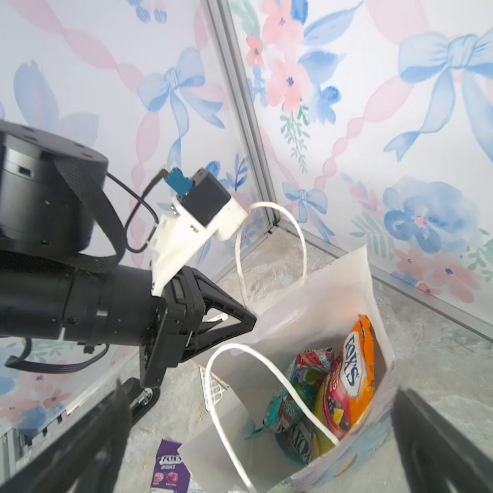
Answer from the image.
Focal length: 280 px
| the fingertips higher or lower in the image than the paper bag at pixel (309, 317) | lower |
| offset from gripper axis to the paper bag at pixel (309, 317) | 5.6 cm right, 12.1 cm down |
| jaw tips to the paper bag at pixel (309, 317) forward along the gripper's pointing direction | 18.5 cm |
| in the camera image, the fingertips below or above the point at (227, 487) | above |
